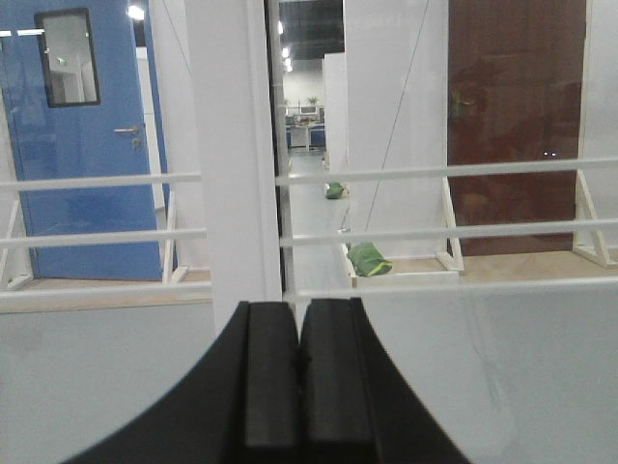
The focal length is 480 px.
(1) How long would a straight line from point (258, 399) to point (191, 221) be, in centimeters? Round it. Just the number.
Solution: 53
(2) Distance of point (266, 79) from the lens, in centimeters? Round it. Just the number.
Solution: 49
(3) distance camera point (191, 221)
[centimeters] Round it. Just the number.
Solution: 60
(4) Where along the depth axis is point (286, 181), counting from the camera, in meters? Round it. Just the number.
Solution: 0.51
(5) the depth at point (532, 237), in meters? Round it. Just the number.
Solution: 0.60
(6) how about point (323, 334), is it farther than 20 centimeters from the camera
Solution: No
